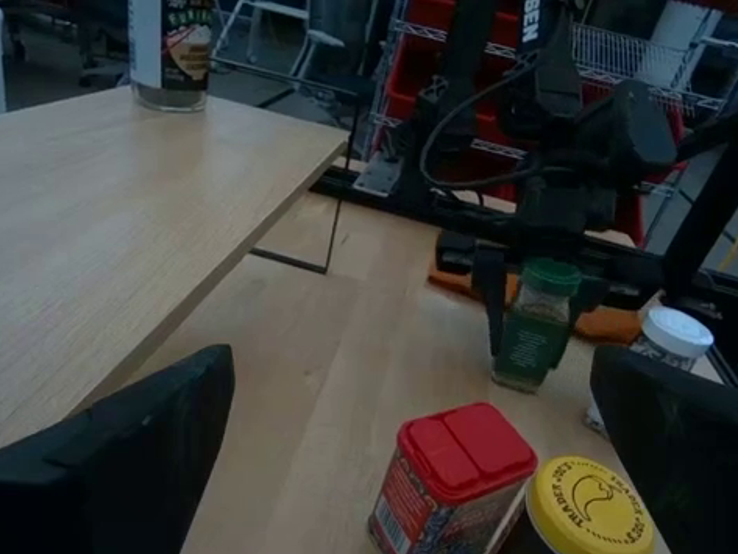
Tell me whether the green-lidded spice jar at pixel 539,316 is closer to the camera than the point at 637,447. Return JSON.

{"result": false}

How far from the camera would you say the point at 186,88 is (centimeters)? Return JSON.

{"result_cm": 40.1}

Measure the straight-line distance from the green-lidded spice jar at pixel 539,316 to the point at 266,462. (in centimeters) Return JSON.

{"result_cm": 23.1}

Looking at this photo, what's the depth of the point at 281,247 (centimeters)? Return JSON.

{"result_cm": 55.8}

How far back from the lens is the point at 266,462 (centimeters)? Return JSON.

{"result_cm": 31.6}

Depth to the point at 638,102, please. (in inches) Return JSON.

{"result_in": 15.4}

